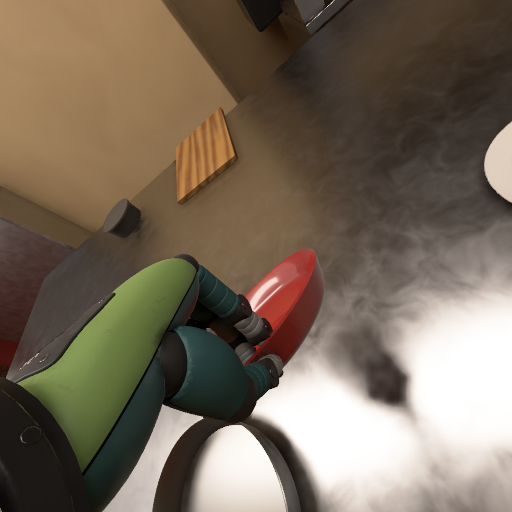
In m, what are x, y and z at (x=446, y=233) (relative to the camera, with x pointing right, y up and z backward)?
(0.324, 0.038, -0.451)

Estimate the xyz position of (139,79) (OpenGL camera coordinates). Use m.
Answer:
(-0.572, 0.867, -1.300)

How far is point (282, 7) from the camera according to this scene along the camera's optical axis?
4.139 ft

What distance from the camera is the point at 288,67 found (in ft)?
3.49

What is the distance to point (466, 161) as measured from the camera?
48.6 centimetres

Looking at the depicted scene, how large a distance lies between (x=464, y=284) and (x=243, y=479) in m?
0.49

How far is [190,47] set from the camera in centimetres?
124.8

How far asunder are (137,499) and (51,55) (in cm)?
166.5

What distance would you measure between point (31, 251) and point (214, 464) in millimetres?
1823

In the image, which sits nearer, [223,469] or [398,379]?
[398,379]

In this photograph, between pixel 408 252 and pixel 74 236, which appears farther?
pixel 74 236

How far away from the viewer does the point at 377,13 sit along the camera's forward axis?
0.87m

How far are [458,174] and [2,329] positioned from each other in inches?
121.93

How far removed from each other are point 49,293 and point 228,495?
1.58 meters

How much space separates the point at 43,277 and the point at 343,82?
7.057 ft

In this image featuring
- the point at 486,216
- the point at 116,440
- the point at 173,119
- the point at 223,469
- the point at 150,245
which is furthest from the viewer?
the point at 173,119

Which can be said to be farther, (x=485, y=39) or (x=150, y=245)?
(x=150, y=245)

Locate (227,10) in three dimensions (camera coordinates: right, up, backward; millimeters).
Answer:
(-177, 1525, -1645)

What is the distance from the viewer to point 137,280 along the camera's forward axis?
110 millimetres

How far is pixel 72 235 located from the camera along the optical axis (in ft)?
5.79

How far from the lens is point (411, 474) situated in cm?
34.5

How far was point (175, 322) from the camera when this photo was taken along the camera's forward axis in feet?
0.33

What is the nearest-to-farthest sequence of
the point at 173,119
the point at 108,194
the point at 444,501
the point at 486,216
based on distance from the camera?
the point at 444,501
the point at 486,216
the point at 173,119
the point at 108,194
